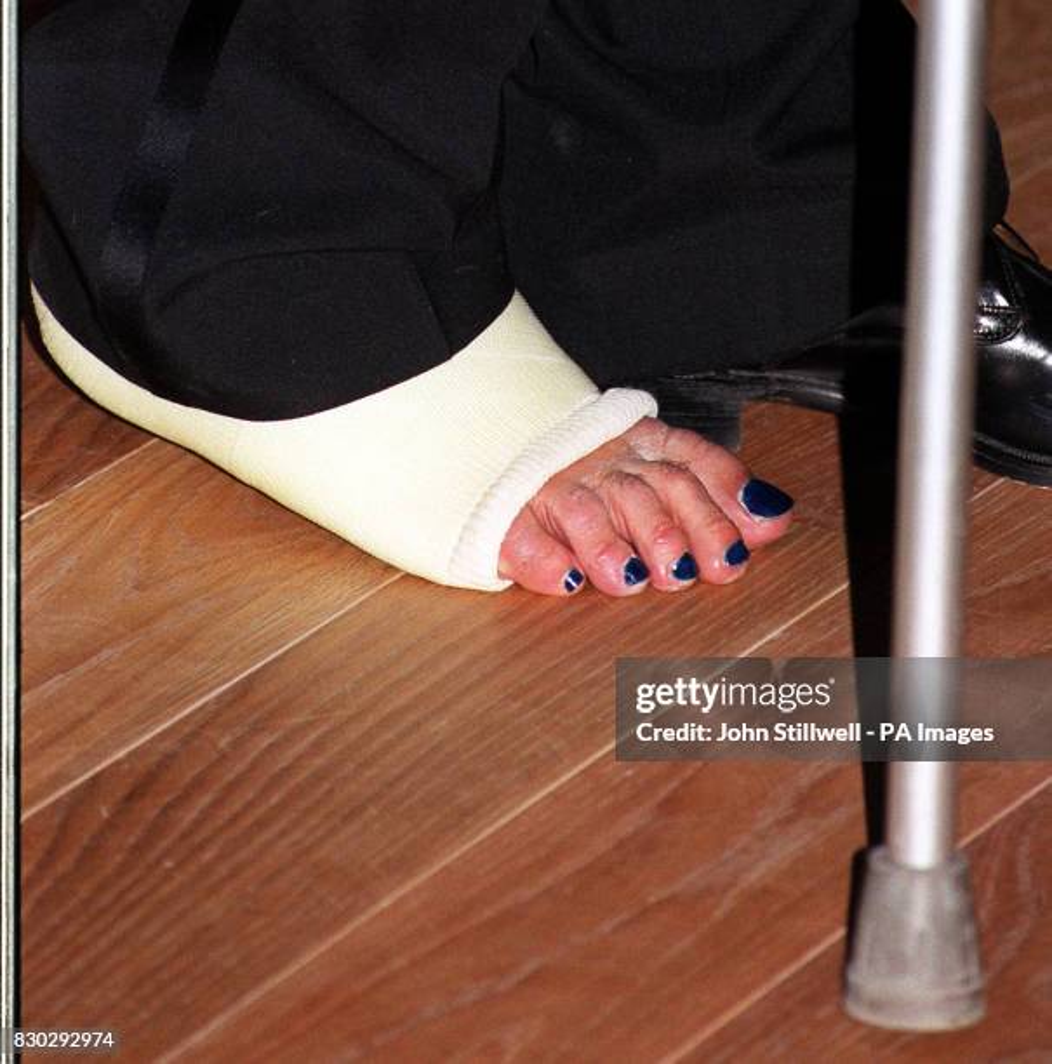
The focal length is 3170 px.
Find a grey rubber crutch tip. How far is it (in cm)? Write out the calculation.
Location: (915, 948)
Edge pixels: (912, 868), (918, 1030)
Size in the image = √((918 - 912)² + (1030 - 868)²) = 162 px
Real size ≈ 4.7 cm
Depth = focal length · real size / size in the image = 3170 · 4.7 / 162 = 92.0 cm
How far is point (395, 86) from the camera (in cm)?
111.1
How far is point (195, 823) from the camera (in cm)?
102.8
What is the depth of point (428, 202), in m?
1.133
